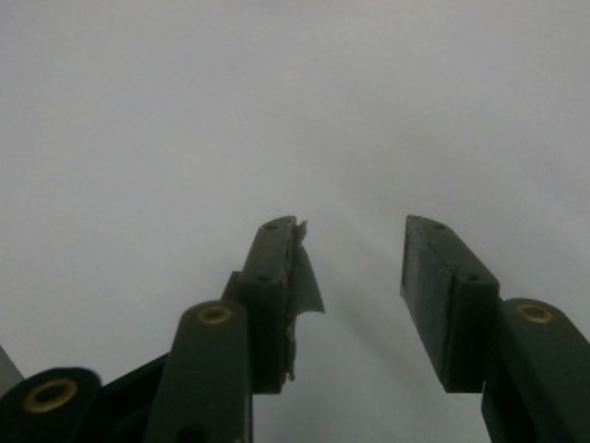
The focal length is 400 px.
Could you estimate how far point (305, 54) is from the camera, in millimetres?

174 millimetres.

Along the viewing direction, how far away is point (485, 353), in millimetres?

76 millimetres.

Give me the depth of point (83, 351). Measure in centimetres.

13.8 centimetres.

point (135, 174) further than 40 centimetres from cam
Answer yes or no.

No.

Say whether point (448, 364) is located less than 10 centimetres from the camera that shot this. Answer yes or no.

Yes.

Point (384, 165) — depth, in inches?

6.1 inches.

